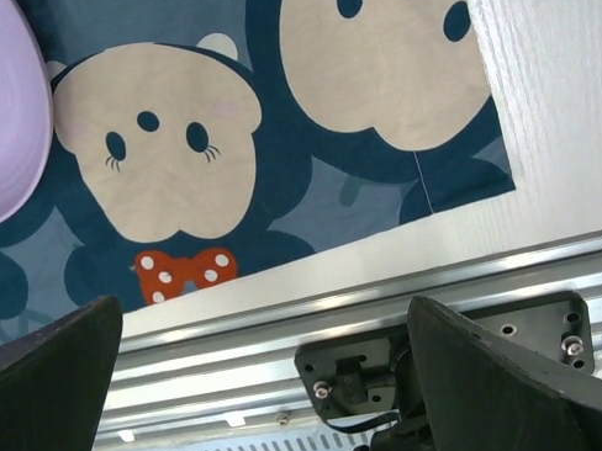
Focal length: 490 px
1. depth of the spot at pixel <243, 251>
33 centimetres
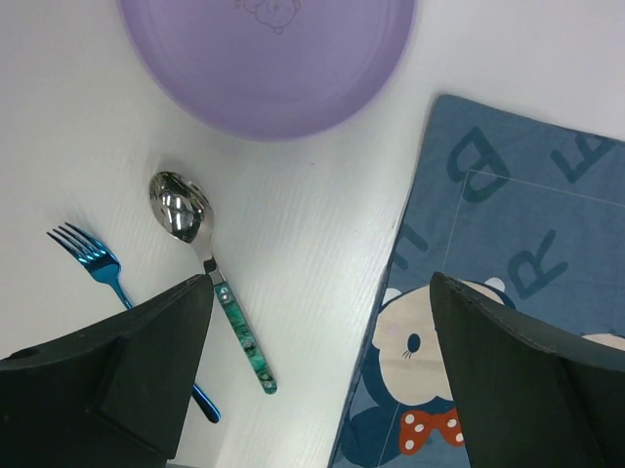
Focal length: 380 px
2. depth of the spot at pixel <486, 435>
10 centimetres
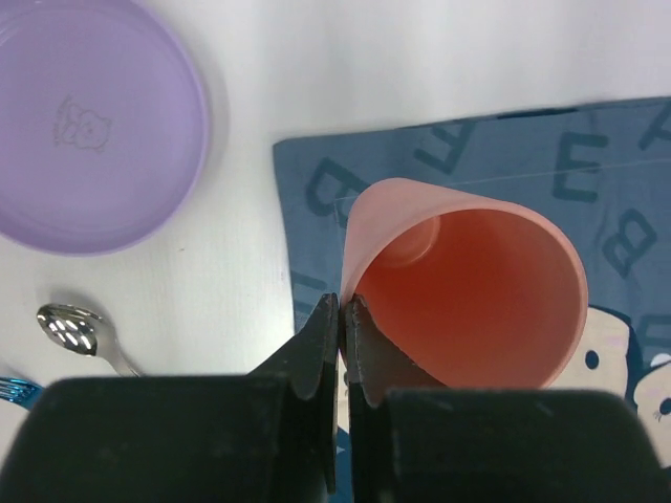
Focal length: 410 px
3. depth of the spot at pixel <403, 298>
22 centimetres
